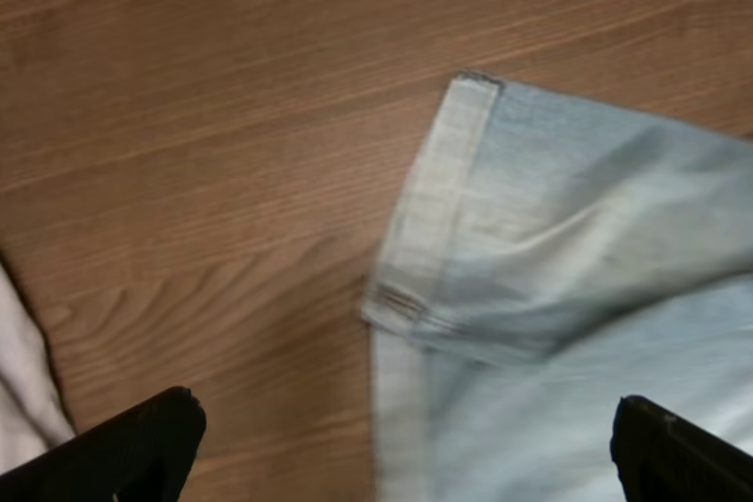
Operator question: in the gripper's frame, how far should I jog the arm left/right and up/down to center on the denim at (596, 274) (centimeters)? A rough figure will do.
right 13 centimeters; down 8 centimeters

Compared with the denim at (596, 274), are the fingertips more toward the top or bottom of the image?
bottom

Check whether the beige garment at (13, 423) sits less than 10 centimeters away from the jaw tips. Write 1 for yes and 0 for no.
0

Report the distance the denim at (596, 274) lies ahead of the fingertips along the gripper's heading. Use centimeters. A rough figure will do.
~21 centimeters

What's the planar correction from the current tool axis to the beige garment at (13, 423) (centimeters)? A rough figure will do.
left 23 centimeters; down 14 centimeters

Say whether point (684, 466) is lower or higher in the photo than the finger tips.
lower

